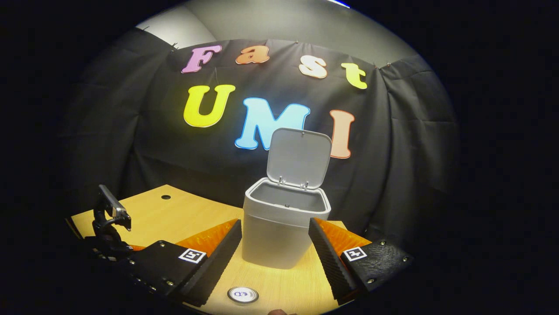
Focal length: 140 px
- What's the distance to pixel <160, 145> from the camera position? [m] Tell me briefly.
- 0.596 metres or so.
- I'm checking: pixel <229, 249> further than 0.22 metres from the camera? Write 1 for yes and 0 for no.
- 0
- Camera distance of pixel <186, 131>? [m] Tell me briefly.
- Roughly 0.649 metres from the viewpoint.
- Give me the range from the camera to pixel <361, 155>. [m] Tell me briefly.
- Looks like 0.692 metres.
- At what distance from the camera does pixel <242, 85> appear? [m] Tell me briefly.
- 0.668 metres, roughly.
